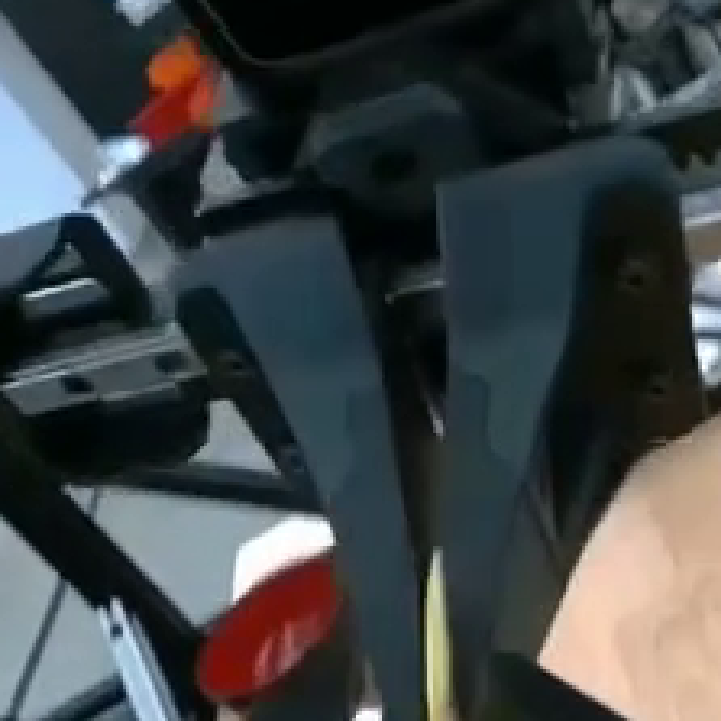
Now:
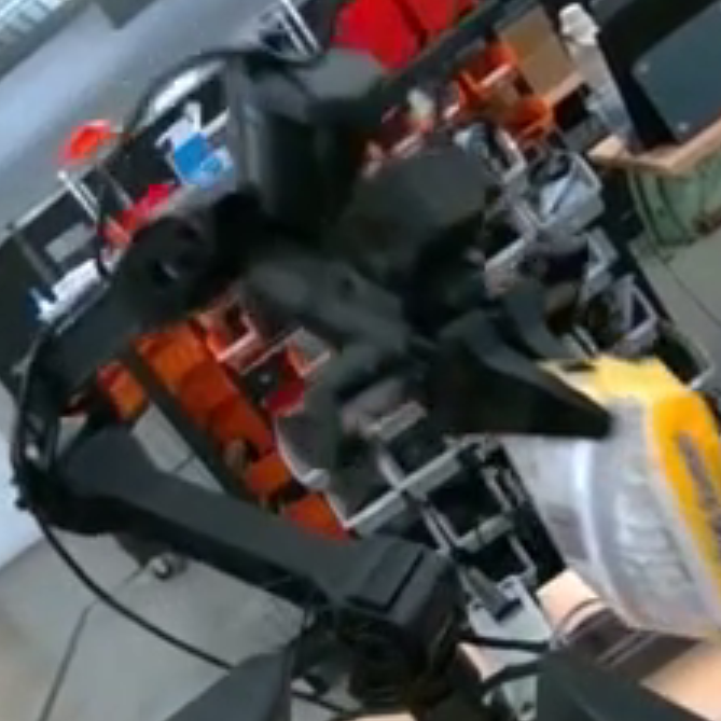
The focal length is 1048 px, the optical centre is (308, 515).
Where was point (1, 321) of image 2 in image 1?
[65, 34]
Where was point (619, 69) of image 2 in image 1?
out of view
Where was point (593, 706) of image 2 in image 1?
on the gripper
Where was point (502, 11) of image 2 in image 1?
out of view
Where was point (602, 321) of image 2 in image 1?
out of view
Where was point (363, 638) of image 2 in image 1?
moved
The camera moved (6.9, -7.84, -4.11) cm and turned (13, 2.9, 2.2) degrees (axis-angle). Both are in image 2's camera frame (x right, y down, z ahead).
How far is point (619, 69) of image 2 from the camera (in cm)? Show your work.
In image 1: out of view, so can't triangulate
Estimated depth ≈ 213.8 cm
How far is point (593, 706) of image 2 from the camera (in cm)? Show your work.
In image 1: it moves with the camera, so can't triangulate
Estimated depth ≈ 9.0 cm
